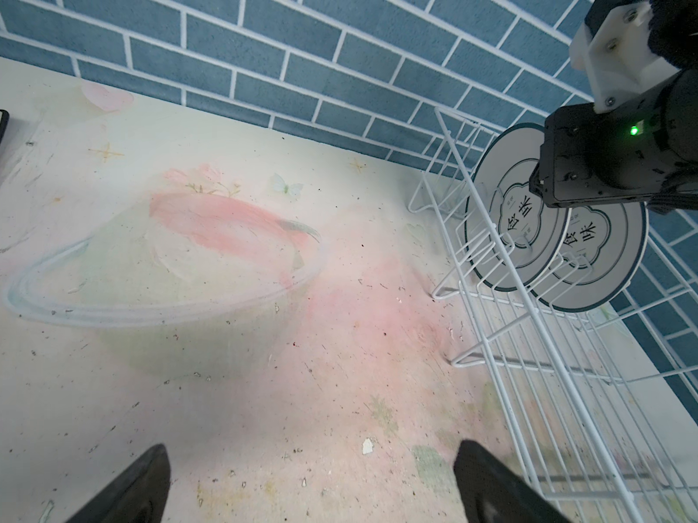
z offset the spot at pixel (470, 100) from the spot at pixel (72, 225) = 29.2 cm.
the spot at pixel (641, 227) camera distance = 35.1 cm.
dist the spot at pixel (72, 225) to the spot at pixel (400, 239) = 36.0 cm.
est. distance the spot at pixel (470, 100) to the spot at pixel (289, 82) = 29.3 cm.
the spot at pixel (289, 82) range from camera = 42.5 cm.
